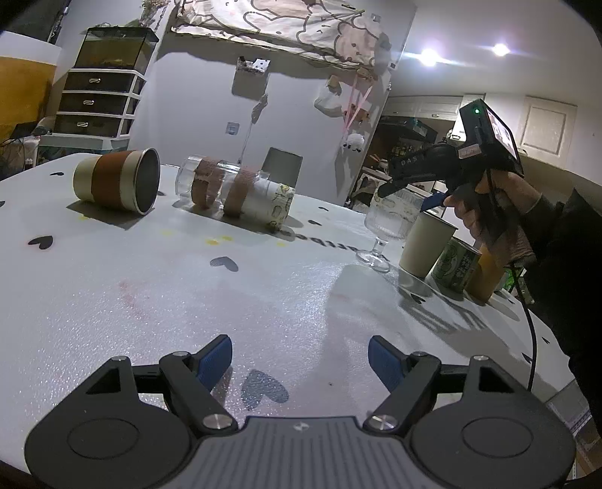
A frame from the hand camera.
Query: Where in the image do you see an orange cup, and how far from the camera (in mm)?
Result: x=485, y=277, 463 millimetres
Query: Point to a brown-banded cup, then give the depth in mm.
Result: x=118, y=181, 260 millimetres
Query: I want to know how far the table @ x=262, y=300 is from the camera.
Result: 240 millimetres
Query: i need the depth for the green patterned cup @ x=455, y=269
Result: 449 millimetres
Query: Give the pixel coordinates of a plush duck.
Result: No plush duck in this image
